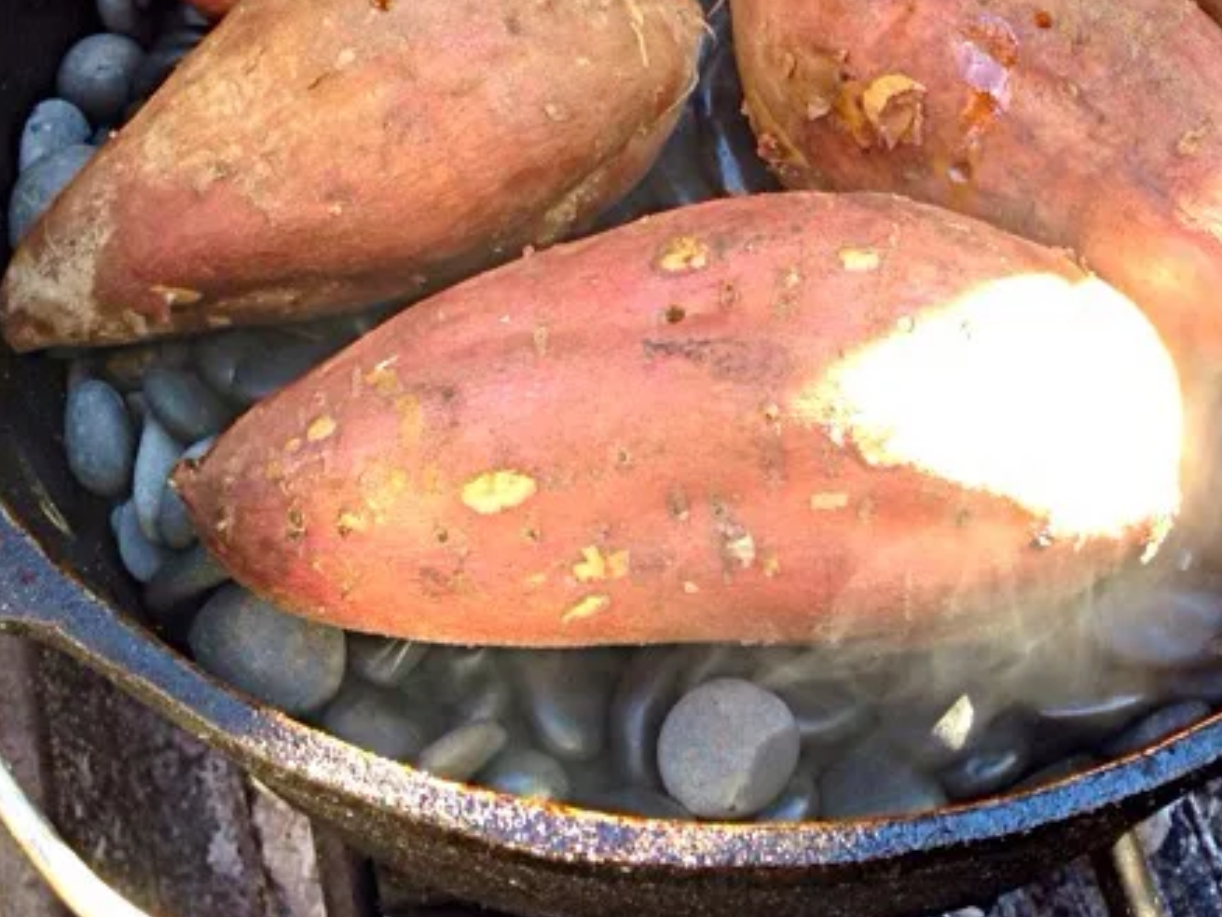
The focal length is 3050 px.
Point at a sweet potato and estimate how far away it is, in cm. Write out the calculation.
Pixel: (714, 437)
Edges: (185, 496), (1175, 387)
Size in the image = sqrt((1175 - 185)^2 + (496 - 387)^2) = 996 px
Physical size ≈ 15.2 cm
Depth = focal length * physical size / size in the image = 3050 * 15.2 / 996 = 46.5 cm
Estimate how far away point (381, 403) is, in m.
0.470
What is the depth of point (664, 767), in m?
0.497
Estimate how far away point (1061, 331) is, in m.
0.467
